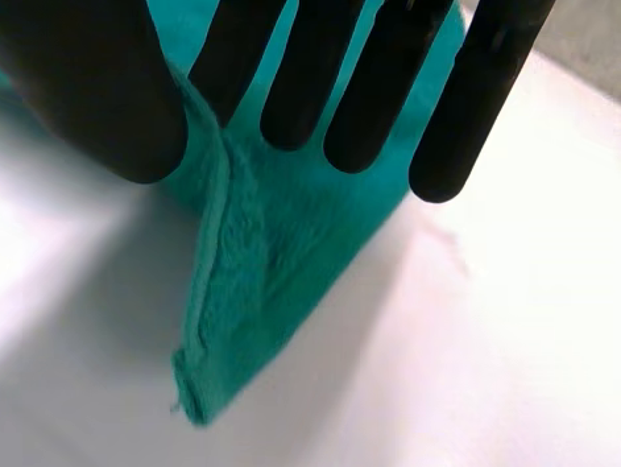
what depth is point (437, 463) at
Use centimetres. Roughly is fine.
About 16 centimetres.
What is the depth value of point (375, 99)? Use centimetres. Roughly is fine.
About 14 centimetres.
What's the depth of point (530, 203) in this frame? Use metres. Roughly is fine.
About 0.29 metres.
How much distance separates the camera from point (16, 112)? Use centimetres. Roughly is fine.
About 17 centimetres.
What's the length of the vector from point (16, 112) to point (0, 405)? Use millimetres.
About 102 millimetres.
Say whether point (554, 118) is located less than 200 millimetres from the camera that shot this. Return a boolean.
False
